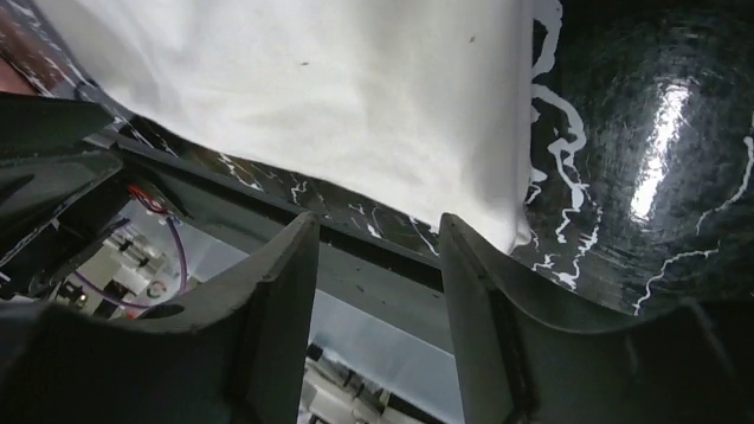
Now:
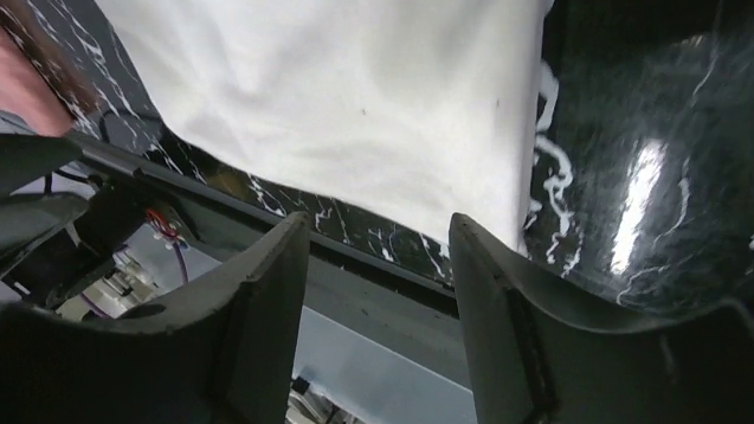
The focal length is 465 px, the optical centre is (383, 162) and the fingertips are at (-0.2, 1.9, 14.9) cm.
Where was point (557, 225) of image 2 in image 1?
[568, 198]
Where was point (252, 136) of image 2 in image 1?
[197, 105]
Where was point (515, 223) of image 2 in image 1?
[510, 203]
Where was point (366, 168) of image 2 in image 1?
[326, 138]
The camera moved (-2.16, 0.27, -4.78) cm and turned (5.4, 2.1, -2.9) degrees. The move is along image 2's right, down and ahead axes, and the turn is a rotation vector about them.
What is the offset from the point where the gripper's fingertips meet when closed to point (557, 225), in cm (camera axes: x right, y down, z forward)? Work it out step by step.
Same point in image 1: (568, 198)
Lens distortion: small
Without the rotation = (568, 198) rotated by (-5.4, -2.1, 2.9) degrees = (548, 251)
Disparity in y = 251 − 225 = 26 px
Pixels from centre = 251 − 162 = 89 px
Depth = (focal length × move down − pixels from centre × move ahead) / disparity = (465 × 0.27 − 89 × (-4.78)) / 26 = (125.55 − (-425.42)) / 26 = 550.97 / 26 = 21.2 cm
Right of the camera = (x − centre x) × depth / focal length = (557 − 383) × 21.2 / 465 = 7.9 cm
Down from the camera = (y − centre y) × depth / focal length = (225 − 162) × 21.2 / 465 = 2.9 cm
Offset = (right, down, depth) − fingertips = (7.9, 2.9, 21.2) − (-0.2, 1.9, 14.9) = (8.1, 1.0, 6.3) cm
Would closing now pinch that exact spot? no
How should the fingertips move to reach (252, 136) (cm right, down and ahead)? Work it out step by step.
Same point in image 1: (197, 105)
Lens distortion: small
Without the rotation = (197, 105) rotated by (-5.4, -2.1, 2.9) degrees = (181, 139)
Disparity in x = 181 − 252 = -71 px
Pixels from centre = 181 − 383 = -202 px
Depth = (focal length × move right − pixels from centre × move ahead) / disparity = (465 × (-2.16) − (-202) × (-4.78)) / (-71) = (-1004.4 − 965.56) / (-71) = -1969.96 / (-71) = 27.7 cm
Right of the camera = (x − centre x) × depth / focal length = (252 − 383) × 27.7 / 465 = -7.8 cm
Down from the camera = (y − centre y) × depth / focal length = (136 − 162) × 27.7 / 465 = -1.5 cm
Offset = (right, down, depth) − fingertips = (-7.8, -1.5, 27.7) − (-0.2, 1.9, 14.9) = (-7.6, -3.4, 12.8) cm
Would closing now pinch that exact spot? no
